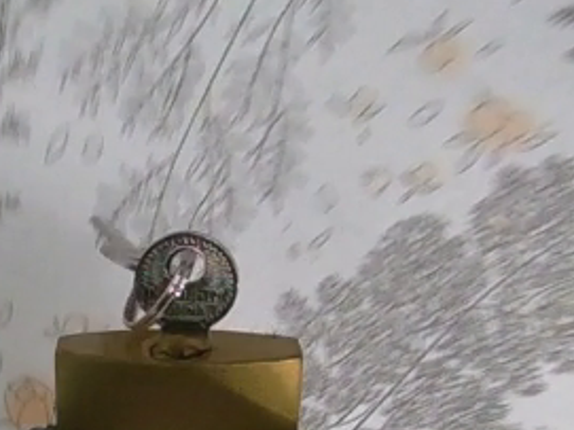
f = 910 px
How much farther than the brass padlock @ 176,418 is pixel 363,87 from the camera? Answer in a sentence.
The depth of pixel 363,87 minus the depth of the brass padlock @ 176,418 comes out to 6.0 inches.
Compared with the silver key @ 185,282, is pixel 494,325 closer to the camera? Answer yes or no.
No.
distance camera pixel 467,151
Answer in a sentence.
The distance from the camera to pixel 467,151 comes out to 11.1 inches.
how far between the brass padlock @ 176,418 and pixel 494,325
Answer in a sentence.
The estimated distance from pixel 494,325 to the brass padlock @ 176,418 is 6.6 inches.
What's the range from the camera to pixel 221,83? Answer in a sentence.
From where the picture was taken, pixel 221,83 is about 11.1 inches away.
